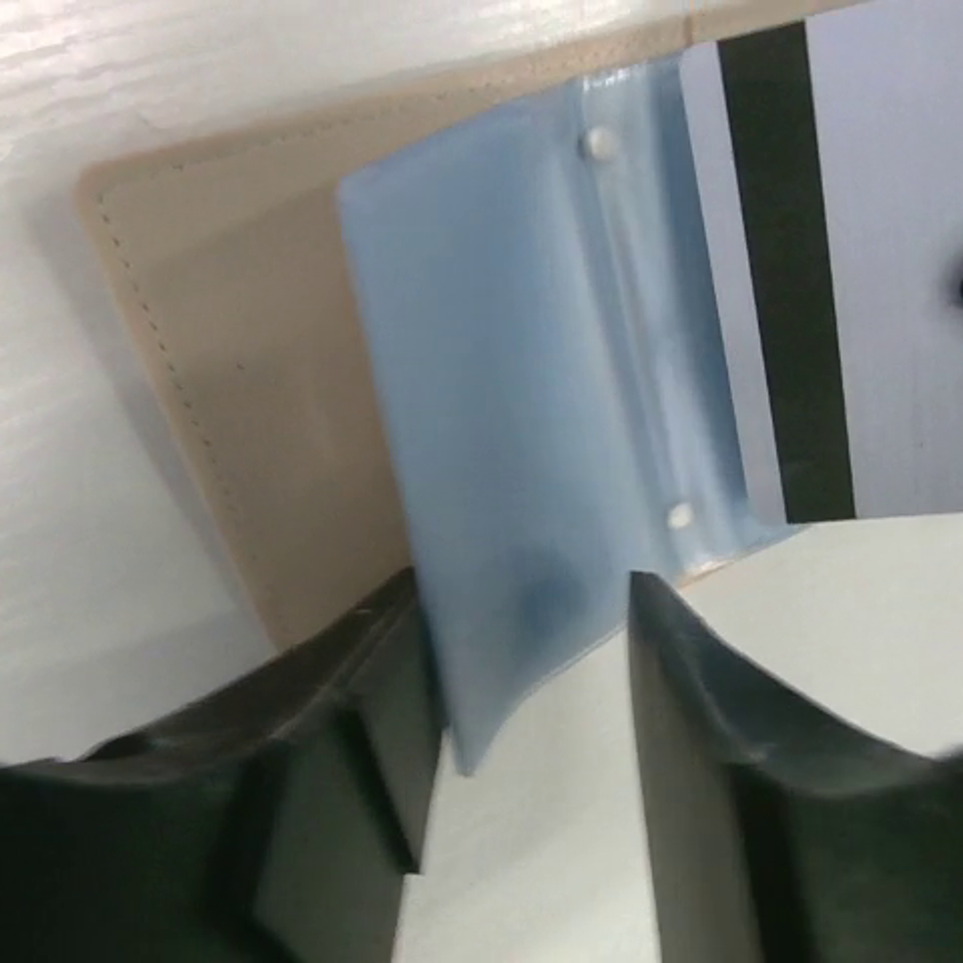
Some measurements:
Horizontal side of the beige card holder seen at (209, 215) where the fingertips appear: right
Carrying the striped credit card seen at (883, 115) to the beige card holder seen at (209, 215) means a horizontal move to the left in the frame.
